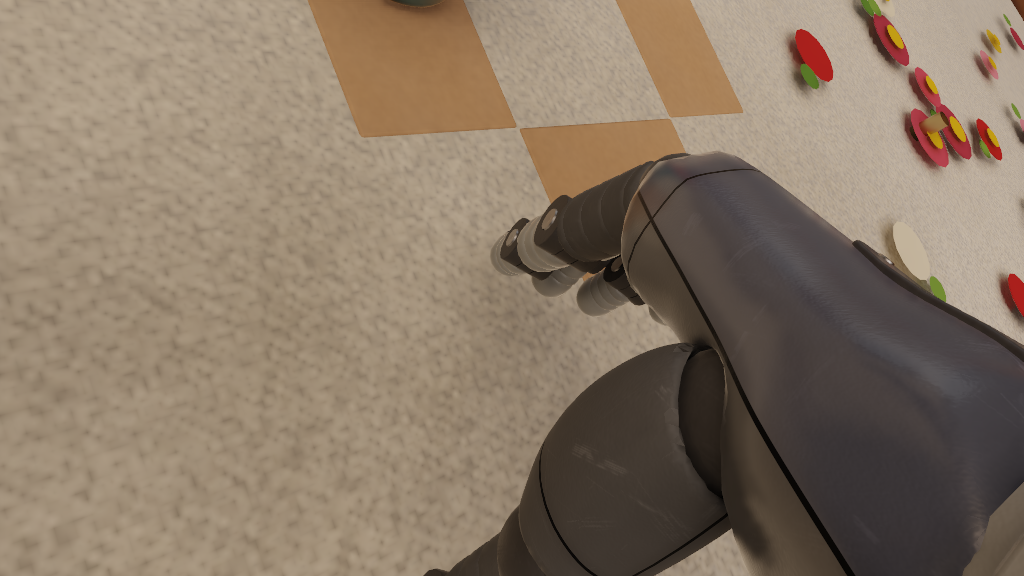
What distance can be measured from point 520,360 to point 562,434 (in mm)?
183

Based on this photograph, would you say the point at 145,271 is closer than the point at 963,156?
Yes

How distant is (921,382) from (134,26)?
0.883 feet

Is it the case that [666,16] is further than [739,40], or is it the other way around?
[739,40]

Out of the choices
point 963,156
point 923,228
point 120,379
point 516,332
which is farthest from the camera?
point 963,156

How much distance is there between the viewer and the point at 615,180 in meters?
0.158

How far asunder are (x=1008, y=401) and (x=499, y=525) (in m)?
0.211

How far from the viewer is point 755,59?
1.729ft

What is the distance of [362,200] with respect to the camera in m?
0.275

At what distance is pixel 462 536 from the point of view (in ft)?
0.814

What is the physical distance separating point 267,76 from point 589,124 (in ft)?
0.576

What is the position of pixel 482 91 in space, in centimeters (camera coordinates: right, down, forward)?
(-1.4, -9.7, 33.6)

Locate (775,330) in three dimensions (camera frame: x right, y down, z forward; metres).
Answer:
(0.034, 0.005, 0.089)

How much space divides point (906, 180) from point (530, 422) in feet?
1.661

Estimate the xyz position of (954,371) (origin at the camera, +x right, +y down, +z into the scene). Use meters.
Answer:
(0.048, 0.009, 0.074)

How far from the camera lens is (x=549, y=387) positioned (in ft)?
0.971

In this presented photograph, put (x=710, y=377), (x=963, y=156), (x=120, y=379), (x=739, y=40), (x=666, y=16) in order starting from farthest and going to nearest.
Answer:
(x=963, y=156)
(x=739, y=40)
(x=666, y=16)
(x=120, y=379)
(x=710, y=377)

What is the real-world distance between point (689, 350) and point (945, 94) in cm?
85.2

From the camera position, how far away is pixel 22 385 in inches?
7.44

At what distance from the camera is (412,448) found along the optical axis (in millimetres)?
249

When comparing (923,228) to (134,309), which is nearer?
(134,309)

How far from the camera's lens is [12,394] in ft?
0.614

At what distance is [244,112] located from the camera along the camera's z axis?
0.847 ft
